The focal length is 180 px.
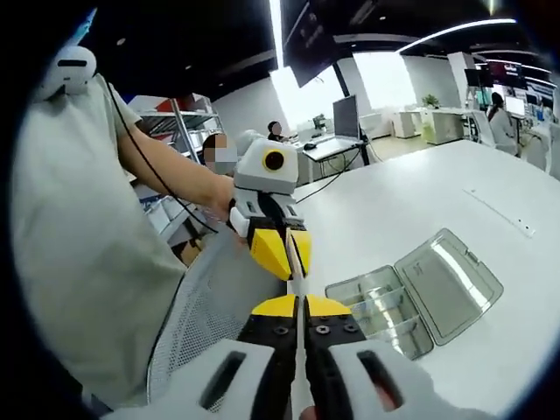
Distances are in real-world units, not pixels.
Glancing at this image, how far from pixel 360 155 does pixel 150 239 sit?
43.78 inches

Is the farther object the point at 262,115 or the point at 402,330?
the point at 262,115

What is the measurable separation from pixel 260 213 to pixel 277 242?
4.5 cm

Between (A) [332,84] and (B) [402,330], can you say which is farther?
(A) [332,84]

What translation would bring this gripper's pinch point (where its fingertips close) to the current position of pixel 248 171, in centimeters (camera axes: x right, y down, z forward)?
(-6.2, -10.3, 7.6)

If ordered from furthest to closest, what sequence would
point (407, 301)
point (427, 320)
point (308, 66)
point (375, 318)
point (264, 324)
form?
1. point (308, 66)
2. point (375, 318)
3. point (407, 301)
4. point (427, 320)
5. point (264, 324)

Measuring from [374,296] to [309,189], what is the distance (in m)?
0.594

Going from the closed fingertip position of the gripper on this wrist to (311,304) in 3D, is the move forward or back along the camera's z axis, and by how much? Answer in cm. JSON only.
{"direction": "back", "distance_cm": 3.2}

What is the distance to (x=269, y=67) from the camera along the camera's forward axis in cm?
330.8

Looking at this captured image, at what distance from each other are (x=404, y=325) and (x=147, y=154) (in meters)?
0.483

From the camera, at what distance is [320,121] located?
2718 mm

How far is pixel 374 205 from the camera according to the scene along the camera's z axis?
51.8 cm

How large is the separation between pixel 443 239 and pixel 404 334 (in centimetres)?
16.4

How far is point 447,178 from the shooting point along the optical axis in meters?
0.481

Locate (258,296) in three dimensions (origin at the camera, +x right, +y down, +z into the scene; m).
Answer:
(-0.067, 0.159, 0.324)

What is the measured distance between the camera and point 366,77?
11.027 ft

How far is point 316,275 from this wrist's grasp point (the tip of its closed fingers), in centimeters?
25.4

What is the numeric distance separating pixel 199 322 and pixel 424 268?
349 millimetres

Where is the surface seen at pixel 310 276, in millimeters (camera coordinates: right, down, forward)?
(35, 132, 371)

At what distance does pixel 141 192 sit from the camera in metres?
1.667

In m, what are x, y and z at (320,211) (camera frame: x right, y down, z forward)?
(0.089, -0.006, 0.600)

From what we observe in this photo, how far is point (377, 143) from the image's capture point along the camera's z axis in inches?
155.88

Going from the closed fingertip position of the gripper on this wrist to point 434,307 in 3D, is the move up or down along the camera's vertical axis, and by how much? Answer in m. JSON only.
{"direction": "down", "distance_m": 0.071}

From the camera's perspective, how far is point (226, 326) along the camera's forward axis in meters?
0.234

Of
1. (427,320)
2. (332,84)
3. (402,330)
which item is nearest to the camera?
(427,320)

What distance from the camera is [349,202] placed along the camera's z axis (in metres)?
0.586

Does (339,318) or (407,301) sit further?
(407,301)
